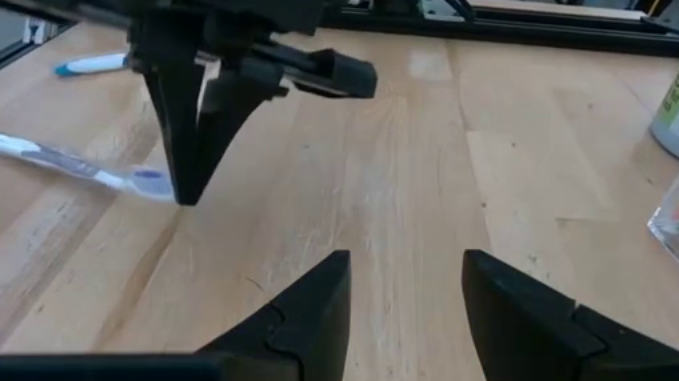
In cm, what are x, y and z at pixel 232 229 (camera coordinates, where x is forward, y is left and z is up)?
(26.4, 6.4, -2.4)

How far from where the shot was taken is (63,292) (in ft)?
0.744

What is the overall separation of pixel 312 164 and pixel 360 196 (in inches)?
1.91

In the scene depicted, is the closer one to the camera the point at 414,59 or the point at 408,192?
the point at 408,192

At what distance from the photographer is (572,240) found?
262 mm

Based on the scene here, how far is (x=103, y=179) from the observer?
0.297 m

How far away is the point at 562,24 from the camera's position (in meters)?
0.520

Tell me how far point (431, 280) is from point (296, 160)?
0.137m

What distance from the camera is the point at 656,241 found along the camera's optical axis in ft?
0.858

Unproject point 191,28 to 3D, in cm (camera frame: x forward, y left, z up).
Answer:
(20.2, 6.8, 7.4)

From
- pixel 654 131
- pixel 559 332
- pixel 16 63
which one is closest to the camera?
pixel 559 332

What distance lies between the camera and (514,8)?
56.2 cm

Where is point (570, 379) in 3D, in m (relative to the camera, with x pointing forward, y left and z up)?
(0.059, -0.033, -0.027)

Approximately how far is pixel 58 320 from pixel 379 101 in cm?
28.6

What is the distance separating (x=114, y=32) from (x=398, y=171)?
37.8 cm

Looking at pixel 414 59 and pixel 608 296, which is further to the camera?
pixel 414 59

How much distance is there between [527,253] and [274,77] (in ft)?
0.579

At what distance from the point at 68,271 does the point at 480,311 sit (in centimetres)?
22.8

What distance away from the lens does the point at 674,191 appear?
25.3cm

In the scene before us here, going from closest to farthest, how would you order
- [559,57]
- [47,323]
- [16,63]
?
1. [47,323]
2. [16,63]
3. [559,57]

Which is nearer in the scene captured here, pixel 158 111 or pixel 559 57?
pixel 158 111

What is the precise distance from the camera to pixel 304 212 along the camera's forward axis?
0.909ft

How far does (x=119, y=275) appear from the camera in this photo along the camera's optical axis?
23.6 centimetres
